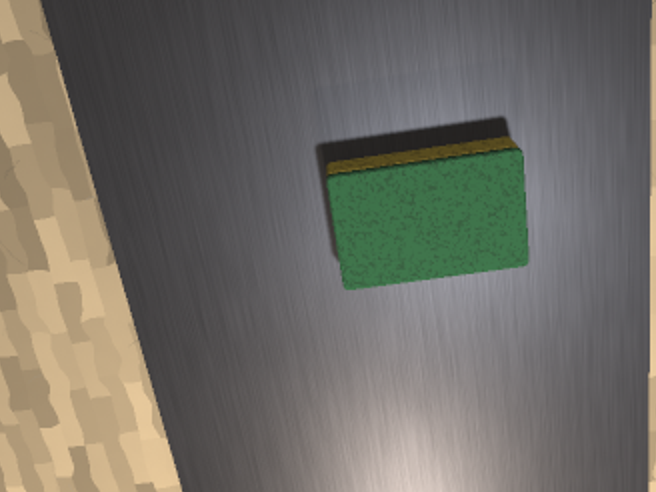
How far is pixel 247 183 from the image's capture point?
1.423 ft

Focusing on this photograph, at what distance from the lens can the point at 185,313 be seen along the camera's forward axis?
46.4cm

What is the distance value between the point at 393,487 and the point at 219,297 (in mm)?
178

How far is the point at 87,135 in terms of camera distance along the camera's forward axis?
0.424m

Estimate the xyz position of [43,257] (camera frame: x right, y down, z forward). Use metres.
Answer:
(-0.168, 0.007, 0.454)

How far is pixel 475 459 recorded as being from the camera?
50.3 cm

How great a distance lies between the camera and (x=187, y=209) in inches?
17.31

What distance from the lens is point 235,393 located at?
48.5 cm

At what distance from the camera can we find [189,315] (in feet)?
1.525

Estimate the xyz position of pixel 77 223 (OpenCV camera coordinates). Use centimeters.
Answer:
(-14.6, -1.3, 44.6)

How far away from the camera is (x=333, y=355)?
474 mm
